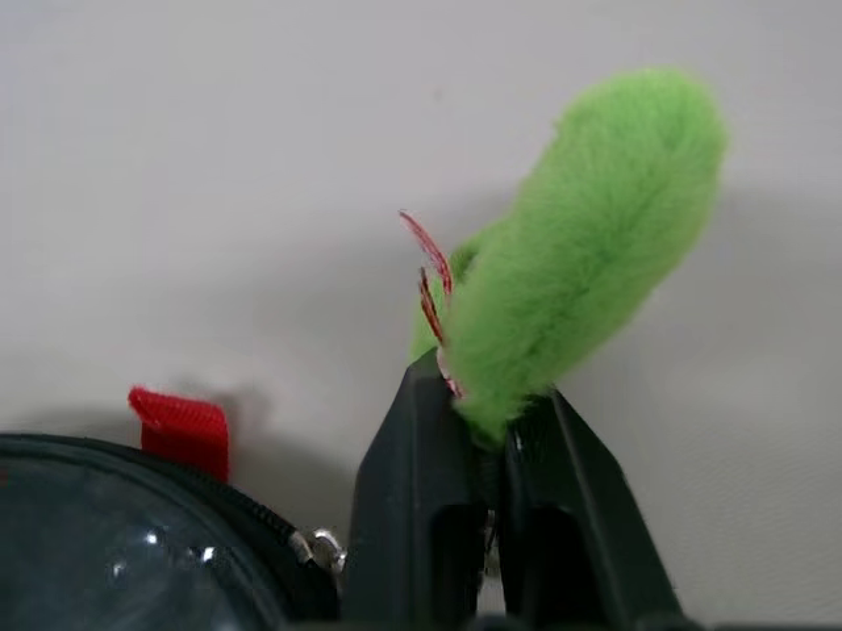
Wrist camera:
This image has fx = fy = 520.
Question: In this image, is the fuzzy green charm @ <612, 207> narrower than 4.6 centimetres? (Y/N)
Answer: Y

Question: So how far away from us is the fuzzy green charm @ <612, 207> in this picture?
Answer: 0.060 metres

